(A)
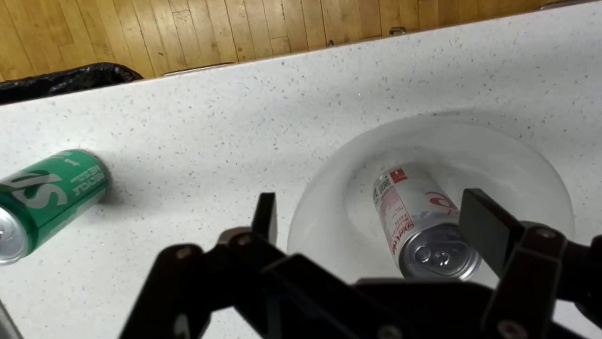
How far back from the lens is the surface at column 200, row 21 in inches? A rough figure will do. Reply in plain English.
The distance between the lens and the surface at column 200, row 21 is 43 inches.
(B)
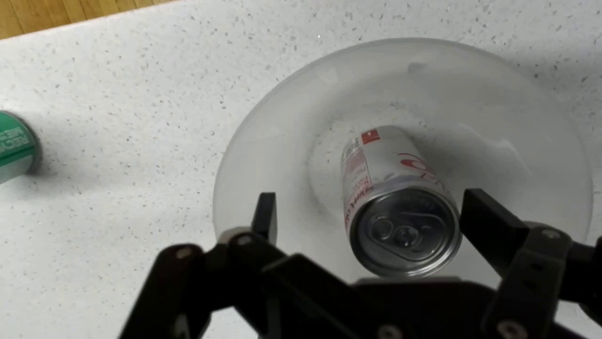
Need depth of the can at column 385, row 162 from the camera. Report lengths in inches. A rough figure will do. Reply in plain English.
As far as I can tell, the can at column 385, row 162 is 8 inches from the camera.
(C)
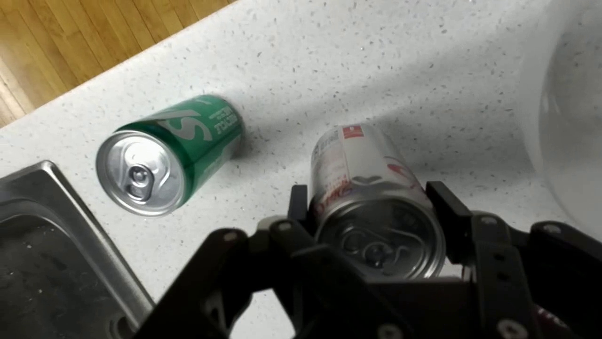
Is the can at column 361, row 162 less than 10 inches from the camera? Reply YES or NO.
YES
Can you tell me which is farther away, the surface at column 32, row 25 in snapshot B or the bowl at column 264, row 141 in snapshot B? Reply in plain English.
Between the surface at column 32, row 25 in snapshot B and the bowl at column 264, row 141 in snapshot B, the more distant from the lens is the surface at column 32, row 25 in snapshot B.
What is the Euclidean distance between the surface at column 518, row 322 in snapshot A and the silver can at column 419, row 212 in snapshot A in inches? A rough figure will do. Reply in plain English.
A straight line from the surface at column 518, row 322 in snapshot A to the silver can at column 419, row 212 in snapshot A would be 7 inches long.
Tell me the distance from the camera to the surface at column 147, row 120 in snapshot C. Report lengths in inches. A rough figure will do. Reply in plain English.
The z-distance from the camera to the surface at column 147, row 120 in snapshot C is 8 inches.
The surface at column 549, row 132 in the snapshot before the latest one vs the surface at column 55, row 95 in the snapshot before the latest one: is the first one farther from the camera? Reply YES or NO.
NO
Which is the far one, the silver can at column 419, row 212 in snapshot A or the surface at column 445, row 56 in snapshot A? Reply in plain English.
Between the silver can at column 419, row 212 in snapshot A and the surface at column 445, row 56 in snapshot A, the object deeper in the scene is the surface at column 445, row 56 in snapshot A.
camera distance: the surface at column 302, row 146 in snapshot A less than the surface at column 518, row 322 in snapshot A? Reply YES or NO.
NO
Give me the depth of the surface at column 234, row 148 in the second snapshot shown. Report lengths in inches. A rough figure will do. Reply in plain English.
The camera sees the surface at column 234, row 148 in the second snapshot shown at a depth of 7 inches.
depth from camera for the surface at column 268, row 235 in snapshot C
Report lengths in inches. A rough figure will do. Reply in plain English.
The distance between the lens and the surface at column 268, row 235 in snapshot C is 5 inches.
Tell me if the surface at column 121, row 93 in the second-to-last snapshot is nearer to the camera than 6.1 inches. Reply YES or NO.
NO
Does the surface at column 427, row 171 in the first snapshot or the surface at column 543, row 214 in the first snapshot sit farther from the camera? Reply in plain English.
Depth comparison of the surface at column 427, row 171 in the first snapshot and the surface at column 543, row 214 in the first snapshot: the farther is the surface at column 427, row 171 in the first snapshot.
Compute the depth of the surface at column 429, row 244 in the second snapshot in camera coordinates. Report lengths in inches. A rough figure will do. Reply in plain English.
As far as I can tell, the surface at column 429, row 244 in the second snapshot is 7 inches from the camera.
